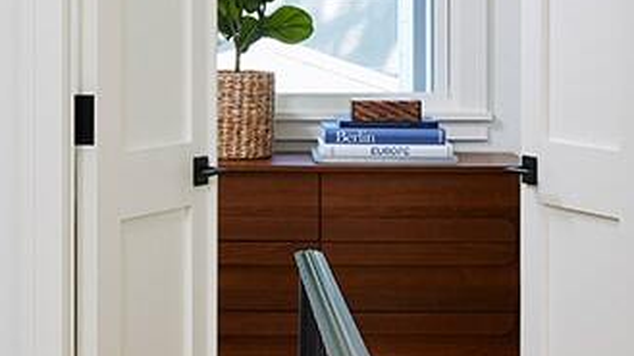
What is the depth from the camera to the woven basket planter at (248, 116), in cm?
528.1
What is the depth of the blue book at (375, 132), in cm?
520.7
